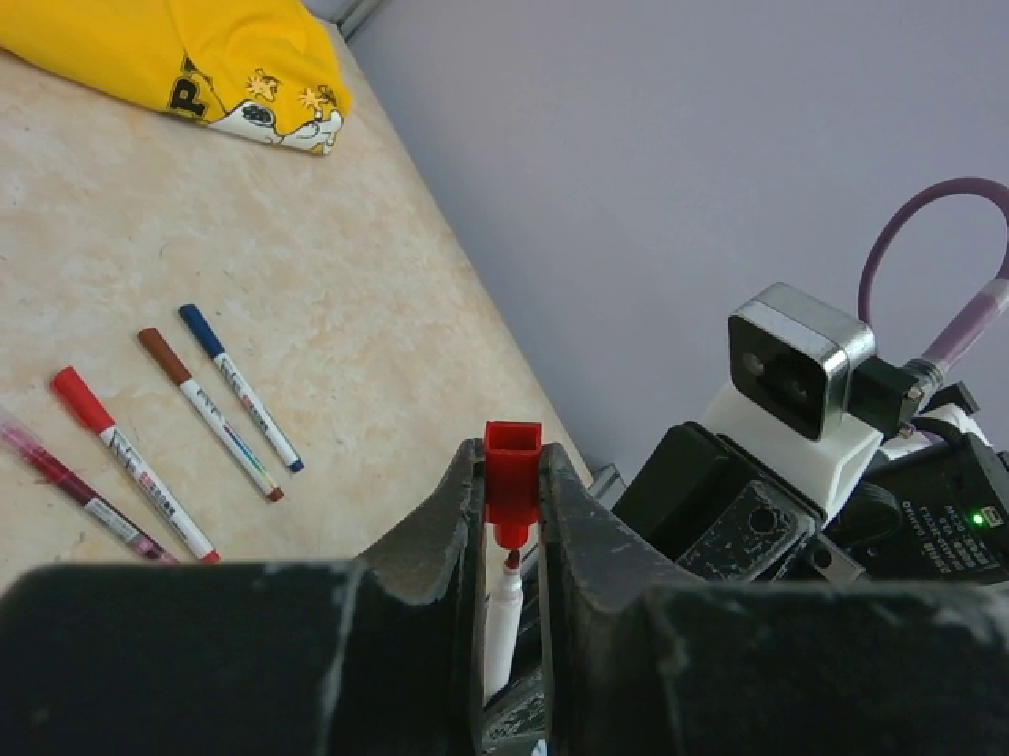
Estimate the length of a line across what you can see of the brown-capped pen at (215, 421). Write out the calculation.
Real size ≈ 14.1 cm
Opposite edges: (143, 329), (277, 500)
Size in the image = √((277 - 143)² + (500 - 329)²) = 217 px
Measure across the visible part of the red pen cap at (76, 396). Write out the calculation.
Real size ≈ 3.9 cm
Opposite edges: (59, 374), (103, 429)
Size in the image = √((103 - 59)² + (429 - 374)²) = 70 px
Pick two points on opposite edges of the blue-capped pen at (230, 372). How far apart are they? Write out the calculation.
Real size ≈ 13.9 cm
Opposite edges: (185, 306), (297, 469)
Size in the image = √((297 - 185)² + (469 - 306)²) = 198 px
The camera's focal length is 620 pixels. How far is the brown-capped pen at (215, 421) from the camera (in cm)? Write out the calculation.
Depth = focal length · real size / size in the image = 620 · 14.1 / 217 = 40.3 cm
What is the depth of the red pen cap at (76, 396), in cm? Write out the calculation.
Depth = focal length · real size / size in the image = 620 · 3.9 / 70 = 34.5 cm
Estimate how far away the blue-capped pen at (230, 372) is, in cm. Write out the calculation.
Depth = focal length · real size / size in the image = 620 · 13.9 / 198 = 43.5 cm
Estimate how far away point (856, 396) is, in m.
0.20
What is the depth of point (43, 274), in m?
0.37
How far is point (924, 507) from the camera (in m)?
0.24
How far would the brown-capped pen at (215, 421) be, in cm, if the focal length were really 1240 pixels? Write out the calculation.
Depth = focal length · real size / size in the image = 1240 · 14.1 / 217 = 80.6 cm
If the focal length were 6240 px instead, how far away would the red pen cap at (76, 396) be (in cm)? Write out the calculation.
Depth = focal length · real size / size in the image = 6240 · 3.9 / 70 = 347.7 cm
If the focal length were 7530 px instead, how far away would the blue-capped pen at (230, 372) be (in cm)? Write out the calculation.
Depth = focal length · real size / size in the image = 7530 · 13.9 / 198 = 528.6 cm
